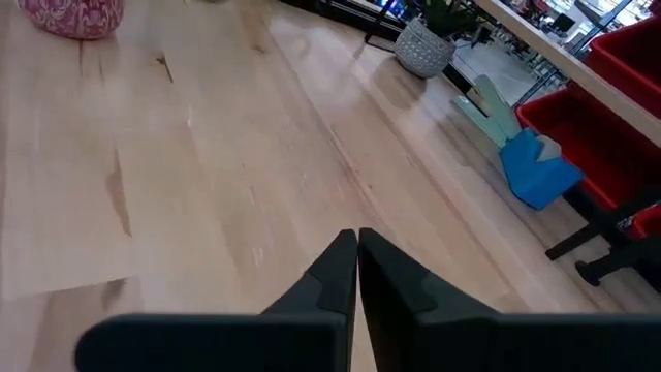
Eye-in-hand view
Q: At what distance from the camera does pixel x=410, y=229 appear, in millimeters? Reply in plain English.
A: Pixel x=410, y=229 lies at roughly 270 millimeters from the camera.
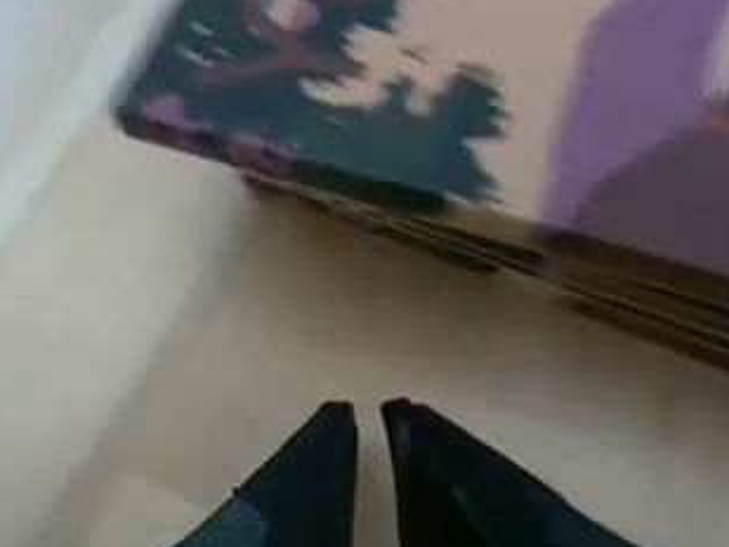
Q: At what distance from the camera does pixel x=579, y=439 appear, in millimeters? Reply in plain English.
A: Pixel x=579, y=439 lies at roughly 112 millimeters from the camera.
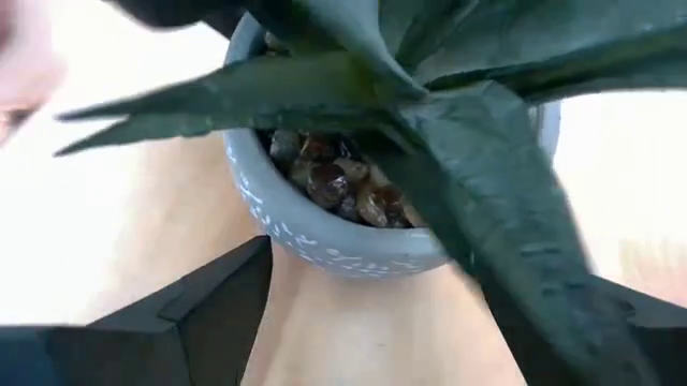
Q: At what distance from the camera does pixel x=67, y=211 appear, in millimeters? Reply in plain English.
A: Pixel x=67, y=211 lies at roughly 136 millimeters from the camera.
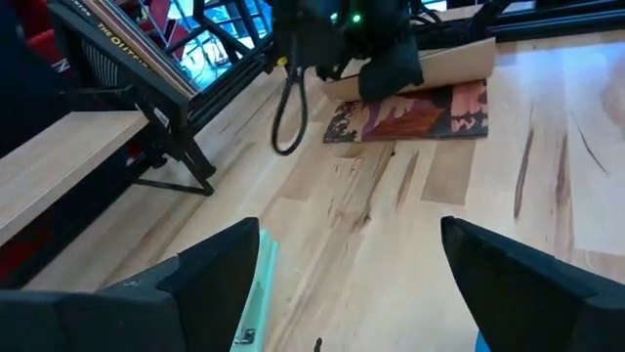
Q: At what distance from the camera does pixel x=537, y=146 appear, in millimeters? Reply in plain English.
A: Pixel x=537, y=146 lies at roughly 345 millimeters from the camera.
